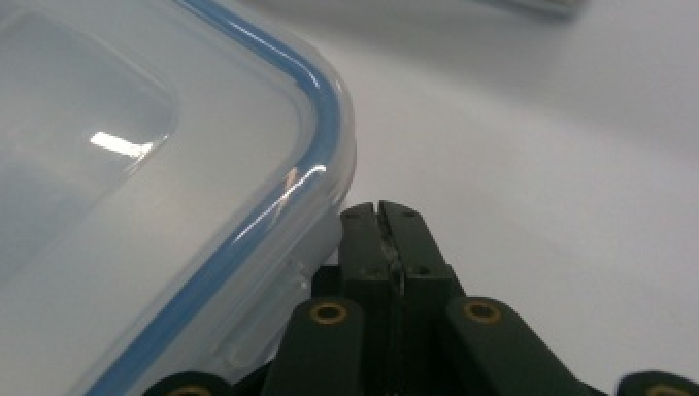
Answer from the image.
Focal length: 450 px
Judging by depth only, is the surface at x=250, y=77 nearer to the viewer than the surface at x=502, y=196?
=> Nope
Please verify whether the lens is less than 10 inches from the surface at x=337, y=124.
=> Yep
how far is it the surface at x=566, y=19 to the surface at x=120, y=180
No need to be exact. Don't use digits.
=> Seven inches
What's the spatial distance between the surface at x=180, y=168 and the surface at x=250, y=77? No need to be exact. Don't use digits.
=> Two inches
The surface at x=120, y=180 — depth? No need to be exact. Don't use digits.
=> Six inches
